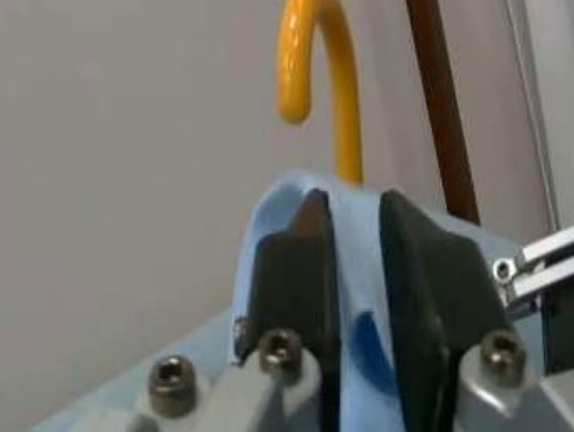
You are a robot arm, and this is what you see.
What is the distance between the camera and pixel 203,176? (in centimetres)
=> 82.3 centimetres
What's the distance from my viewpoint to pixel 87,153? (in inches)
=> 29.2 inches
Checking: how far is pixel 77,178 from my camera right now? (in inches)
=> 29.0 inches
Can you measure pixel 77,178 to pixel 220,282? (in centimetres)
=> 23.0 centimetres
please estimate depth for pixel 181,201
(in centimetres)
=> 80.6 centimetres
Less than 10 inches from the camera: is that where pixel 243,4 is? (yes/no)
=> no
